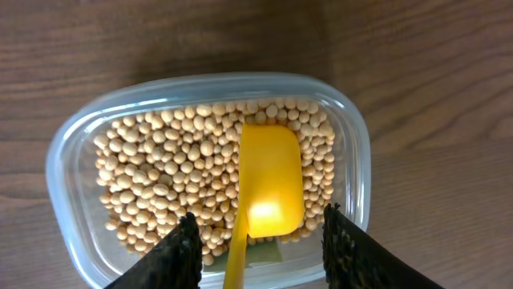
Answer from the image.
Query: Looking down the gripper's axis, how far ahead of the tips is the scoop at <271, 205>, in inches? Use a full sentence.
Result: Measured along the approach axis, the fingertips are short of the scoop at <271, 205> by 1 in.
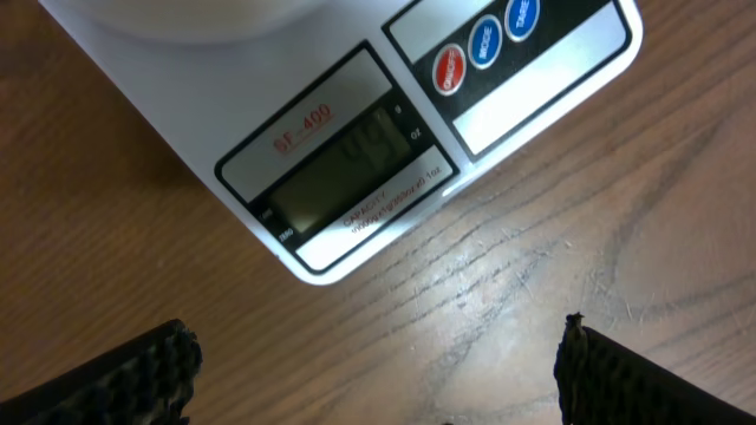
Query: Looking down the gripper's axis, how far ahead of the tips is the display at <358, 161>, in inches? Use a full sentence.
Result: Measured along the approach axis, the fingertips are short of the display at <358, 161> by 2 in.
